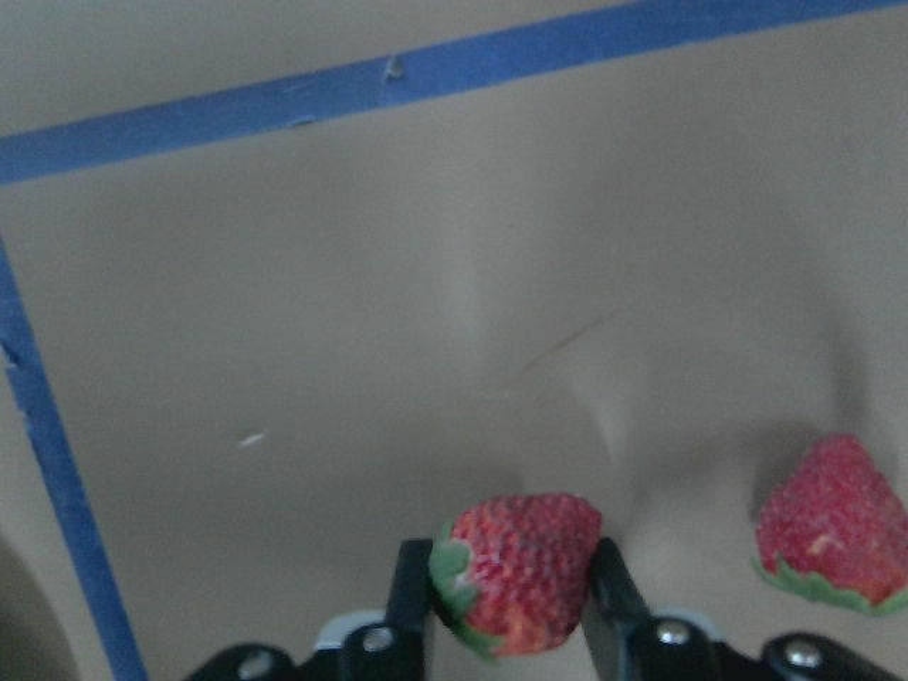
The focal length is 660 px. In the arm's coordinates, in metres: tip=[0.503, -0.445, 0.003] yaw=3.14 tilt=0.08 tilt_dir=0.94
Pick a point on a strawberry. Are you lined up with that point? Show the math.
Strawberry: at (508, 566)
Spot straight below the gripper: (506, 580)
Gap right in the picture ≈ 0.000 m
Gap up in the picture ≈ 0.018 m
Picture right, in the arm's axes = (cos(yaw), sin(yaw)) = (cos(3.14), sin(3.14)) = (-1.000, 0.002)
Picture up, in the arm's axes = (-sin(yaw), cos(yaw)) = (-0.002, -1.000)
Move = gap right · picture right + gap up · picture up = 0.000 · (-1.000, 0.002) + 0.018 · (-0.002, -1.000) = (0.000, -0.018) m
Target = tip + move = (0.503, -0.445) + (0.000, -0.018) = (0.503, -0.463) m
Length of the move = √(0.000² + (-0.018)²) = 0.018 m
Lined up (within 0.02 m)? 0.018 < 0.02, so yes
